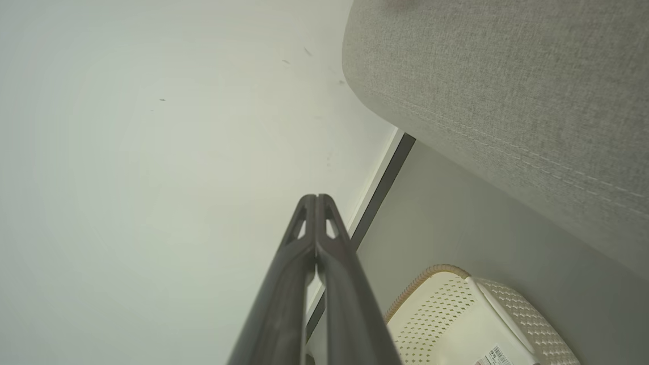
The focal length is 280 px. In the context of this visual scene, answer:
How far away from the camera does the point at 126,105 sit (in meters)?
0.544

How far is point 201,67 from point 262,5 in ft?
0.538

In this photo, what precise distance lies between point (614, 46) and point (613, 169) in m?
0.054

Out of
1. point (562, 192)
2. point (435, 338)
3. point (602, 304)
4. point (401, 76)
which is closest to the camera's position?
point (562, 192)

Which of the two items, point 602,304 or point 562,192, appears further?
point 602,304

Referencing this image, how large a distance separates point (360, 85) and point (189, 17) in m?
0.350

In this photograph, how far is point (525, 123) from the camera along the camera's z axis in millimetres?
160

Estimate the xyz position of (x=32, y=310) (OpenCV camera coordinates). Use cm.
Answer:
(-79.5, 34.6, 69.6)

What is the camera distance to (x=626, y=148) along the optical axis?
0.113m

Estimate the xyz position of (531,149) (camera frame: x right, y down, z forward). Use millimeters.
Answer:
(123, -20, 160)

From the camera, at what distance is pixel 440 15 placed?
0.218 m

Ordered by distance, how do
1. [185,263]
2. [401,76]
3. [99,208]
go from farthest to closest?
[185,263] > [99,208] > [401,76]

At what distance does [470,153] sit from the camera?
22.4 cm

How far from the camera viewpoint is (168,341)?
886 mm

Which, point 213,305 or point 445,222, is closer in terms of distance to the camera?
point 445,222

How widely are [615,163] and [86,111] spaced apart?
0.734m

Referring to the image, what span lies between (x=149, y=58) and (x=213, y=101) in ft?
0.427

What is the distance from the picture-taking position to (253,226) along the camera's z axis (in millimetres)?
752

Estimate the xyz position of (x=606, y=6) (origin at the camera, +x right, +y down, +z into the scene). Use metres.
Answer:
(0.125, -0.078, 0.115)

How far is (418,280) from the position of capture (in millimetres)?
448

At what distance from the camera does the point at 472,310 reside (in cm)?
48.1

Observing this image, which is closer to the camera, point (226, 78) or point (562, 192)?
point (562, 192)

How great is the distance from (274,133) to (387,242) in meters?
0.425
